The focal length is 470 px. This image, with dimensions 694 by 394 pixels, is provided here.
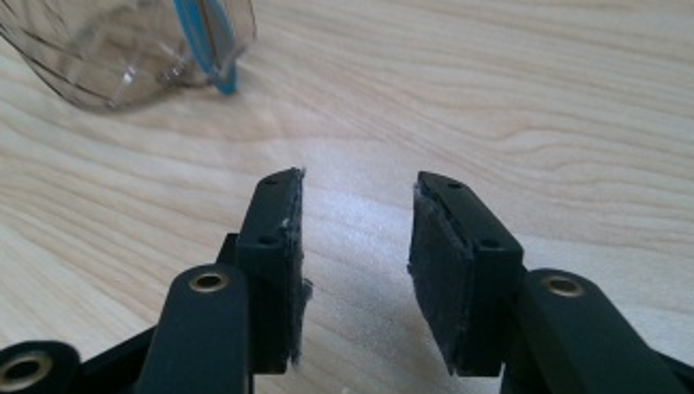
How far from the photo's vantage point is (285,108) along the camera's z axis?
165mm

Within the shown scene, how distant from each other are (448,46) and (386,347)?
11.3 cm

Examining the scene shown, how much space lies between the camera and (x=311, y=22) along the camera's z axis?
0.189 m

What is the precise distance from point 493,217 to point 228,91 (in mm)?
119

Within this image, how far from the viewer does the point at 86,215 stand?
0.147 metres

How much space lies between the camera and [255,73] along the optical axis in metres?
0.176

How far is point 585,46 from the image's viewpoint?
169 mm

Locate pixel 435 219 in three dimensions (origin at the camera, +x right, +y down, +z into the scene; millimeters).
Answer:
(17, 4, 88)

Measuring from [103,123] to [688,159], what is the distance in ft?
0.634

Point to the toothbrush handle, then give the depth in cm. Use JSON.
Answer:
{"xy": [202, 13], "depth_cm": 13.8}

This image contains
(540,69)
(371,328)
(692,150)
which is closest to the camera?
(371,328)

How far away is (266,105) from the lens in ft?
0.545

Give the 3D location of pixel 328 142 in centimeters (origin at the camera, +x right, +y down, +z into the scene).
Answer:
(-0.6, -1.8, 15.4)

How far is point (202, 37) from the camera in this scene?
14.5 centimetres

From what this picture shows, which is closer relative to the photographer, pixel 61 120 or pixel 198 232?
pixel 198 232

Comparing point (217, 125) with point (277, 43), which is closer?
point (217, 125)

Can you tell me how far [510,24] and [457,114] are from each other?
0.163 feet

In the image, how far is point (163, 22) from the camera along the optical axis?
0.149m
